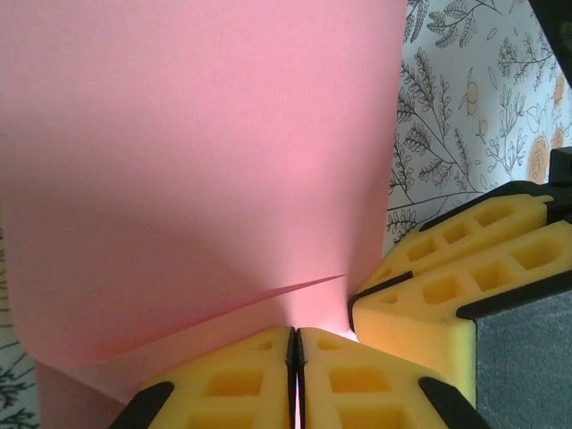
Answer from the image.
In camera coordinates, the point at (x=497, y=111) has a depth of 17 centimeters.
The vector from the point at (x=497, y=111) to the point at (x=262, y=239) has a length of 15 centimeters.
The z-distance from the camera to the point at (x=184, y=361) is 7 centimeters.
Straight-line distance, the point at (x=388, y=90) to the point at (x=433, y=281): 6 centimeters.
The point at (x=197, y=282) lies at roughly 7 centimeters from the camera.
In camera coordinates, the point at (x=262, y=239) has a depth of 8 centimeters.
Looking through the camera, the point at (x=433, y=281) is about 9 centimeters away.
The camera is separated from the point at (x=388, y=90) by 11 centimeters.
